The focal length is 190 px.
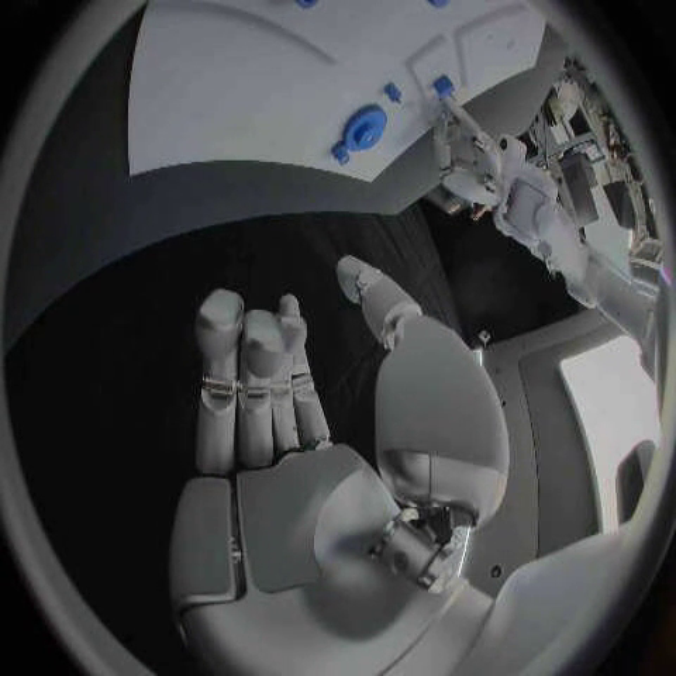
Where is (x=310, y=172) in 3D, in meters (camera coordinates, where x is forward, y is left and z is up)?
(0.235, 0.031, 0.191)

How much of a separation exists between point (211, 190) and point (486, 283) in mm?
3521

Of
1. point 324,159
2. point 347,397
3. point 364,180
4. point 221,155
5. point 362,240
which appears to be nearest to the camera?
point 221,155

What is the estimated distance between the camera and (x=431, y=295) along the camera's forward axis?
199.3 centimetres

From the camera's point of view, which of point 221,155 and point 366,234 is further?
point 366,234

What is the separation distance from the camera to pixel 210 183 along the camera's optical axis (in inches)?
6.02

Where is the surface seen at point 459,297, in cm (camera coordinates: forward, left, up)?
(269.3, -209.2, 53.2)

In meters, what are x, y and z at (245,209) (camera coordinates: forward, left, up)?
(0.230, 0.121, 0.146)

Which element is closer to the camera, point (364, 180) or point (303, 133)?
point (303, 133)

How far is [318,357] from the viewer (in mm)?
696

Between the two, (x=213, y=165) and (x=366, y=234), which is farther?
(x=366, y=234)

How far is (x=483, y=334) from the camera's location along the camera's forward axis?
2705 mm

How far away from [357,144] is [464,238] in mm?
3106

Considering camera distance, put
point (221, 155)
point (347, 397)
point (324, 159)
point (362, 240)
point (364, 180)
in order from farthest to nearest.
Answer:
point (362, 240)
point (347, 397)
point (364, 180)
point (324, 159)
point (221, 155)

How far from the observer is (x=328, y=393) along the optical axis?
0.695 meters

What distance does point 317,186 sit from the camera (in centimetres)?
28.2

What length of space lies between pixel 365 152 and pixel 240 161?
0.635 ft

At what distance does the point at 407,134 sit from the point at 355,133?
131 millimetres

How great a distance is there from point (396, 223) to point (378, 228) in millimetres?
424

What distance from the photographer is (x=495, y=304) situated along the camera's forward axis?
2492 mm

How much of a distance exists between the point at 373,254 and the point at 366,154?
0.911 m

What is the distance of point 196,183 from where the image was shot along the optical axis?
0.140m

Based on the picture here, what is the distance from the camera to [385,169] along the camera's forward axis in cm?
32.8
